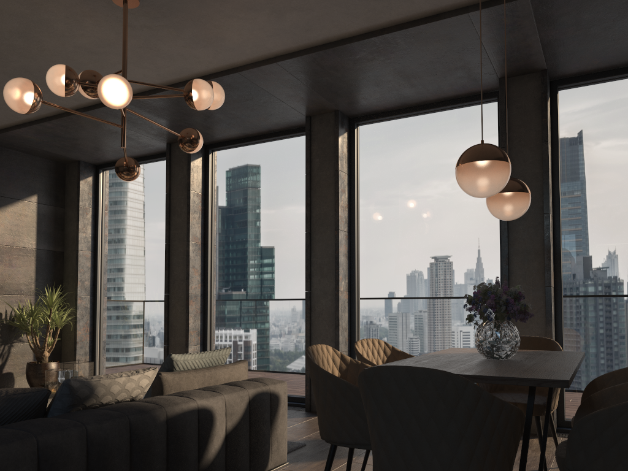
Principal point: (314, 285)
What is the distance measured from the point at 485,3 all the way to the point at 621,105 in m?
1.70

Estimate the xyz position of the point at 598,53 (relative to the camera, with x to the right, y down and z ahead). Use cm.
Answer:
(221, -180, 422)

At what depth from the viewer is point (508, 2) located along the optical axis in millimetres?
3517

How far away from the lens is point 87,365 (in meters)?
4.51

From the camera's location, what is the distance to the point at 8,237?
262 inches

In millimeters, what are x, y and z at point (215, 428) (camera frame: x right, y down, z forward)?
(-488, 710, 2685)

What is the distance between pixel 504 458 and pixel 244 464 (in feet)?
5.12

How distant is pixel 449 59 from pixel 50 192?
542 cm

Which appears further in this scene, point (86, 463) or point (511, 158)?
point (511, 158)

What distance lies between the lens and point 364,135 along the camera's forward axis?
557cm

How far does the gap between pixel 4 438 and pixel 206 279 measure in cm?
466

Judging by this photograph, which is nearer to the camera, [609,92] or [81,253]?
[609,92]

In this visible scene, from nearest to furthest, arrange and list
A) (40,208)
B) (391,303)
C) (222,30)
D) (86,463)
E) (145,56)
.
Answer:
1. (86,463)
2. (222,30)
3. (145,56)
4. (391,303)
5. (40,208)

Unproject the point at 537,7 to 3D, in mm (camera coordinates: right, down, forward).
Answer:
(1473, -1832, 3568)

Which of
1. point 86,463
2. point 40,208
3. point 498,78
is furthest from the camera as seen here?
point 40,208

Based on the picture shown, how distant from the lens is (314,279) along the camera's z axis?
5473mm

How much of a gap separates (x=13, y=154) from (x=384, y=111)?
464 centimetres

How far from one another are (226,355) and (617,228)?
11.0ft

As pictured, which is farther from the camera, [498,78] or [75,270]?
[75,270]

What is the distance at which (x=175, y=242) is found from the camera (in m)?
6.39

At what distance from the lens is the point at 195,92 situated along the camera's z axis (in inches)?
132

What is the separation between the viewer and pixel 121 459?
7.11 ft

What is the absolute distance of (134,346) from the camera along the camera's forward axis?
23.0 feet
